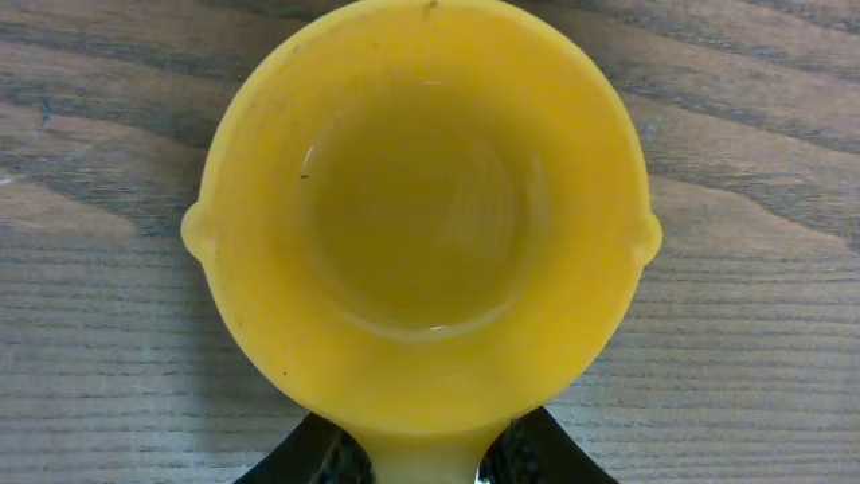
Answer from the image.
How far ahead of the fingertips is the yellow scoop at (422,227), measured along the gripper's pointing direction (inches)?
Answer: 0.4
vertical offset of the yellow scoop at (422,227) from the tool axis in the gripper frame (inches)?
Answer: up by 1.4
